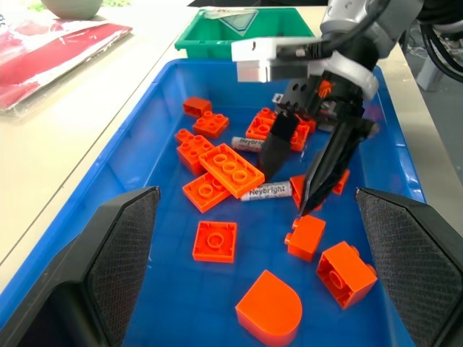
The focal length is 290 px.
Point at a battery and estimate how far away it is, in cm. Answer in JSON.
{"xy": [278, 189], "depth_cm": 24.0}
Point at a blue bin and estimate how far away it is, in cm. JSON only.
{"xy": [189, 298], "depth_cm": 19.4}
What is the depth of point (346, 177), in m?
0.24
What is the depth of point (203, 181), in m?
0.25
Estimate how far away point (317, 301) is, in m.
0.18
